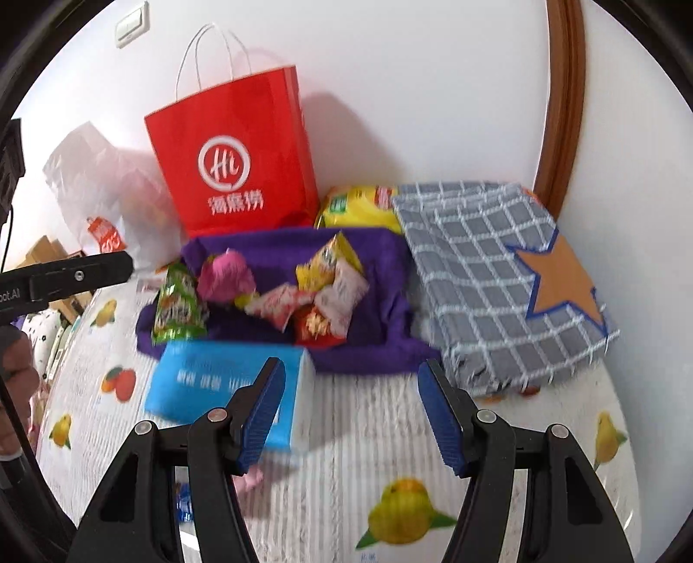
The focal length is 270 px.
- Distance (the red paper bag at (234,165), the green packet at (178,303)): 20.6 centimetres.
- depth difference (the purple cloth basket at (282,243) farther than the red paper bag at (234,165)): 7.8 centimetres.
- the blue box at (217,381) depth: 19.5 centimetres.
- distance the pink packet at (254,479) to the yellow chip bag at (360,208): 37.5 centimetres.
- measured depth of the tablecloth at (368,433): 21.8 centimetres.
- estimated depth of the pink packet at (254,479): 16.7 centimetres.
